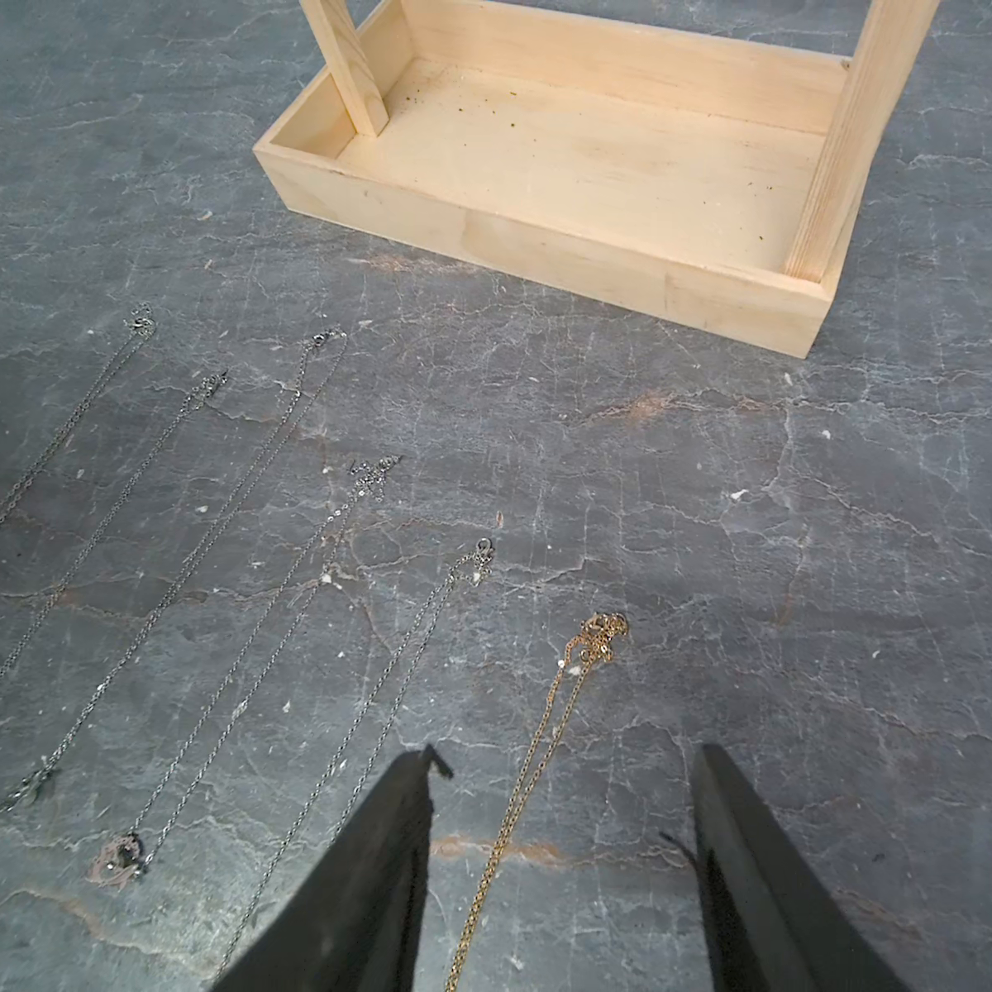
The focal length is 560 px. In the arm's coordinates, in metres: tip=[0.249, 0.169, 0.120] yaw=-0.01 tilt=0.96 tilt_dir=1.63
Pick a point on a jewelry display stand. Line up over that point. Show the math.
Jewelry display stand: pixel (552, 240)
Going straight down, the gripper lands at: (593, 801)
Offset right in the picture: about -0.013 m
Offset up in the picture: about 0.220 m
Picture right, in the arm's axes = (cos(yaw), sin(yaw)) = (cos(-0.01), sin(-0.01)) = (1.000, -0.010)
Picture up, in the arm's axes = (-sin(yaw), cos(yaw)) = (0.010, 1.000)
Move = offset right * picture right + offset up * picture up = -0.013 * (1.000, -0.010) + 0.220 * (0.010, 1.000) = (-0.011, 0.220) m
Target = tip + move = (0.249, 0.169) + (-0.011, 0.220) = (0.238, 0.389) m
Distance to move = sqrt((-0.011)^2 + 0.220^2) = 0.220 m
Lined up to begin with (within 0.02 m)? 0.220 >= 0.02, so no
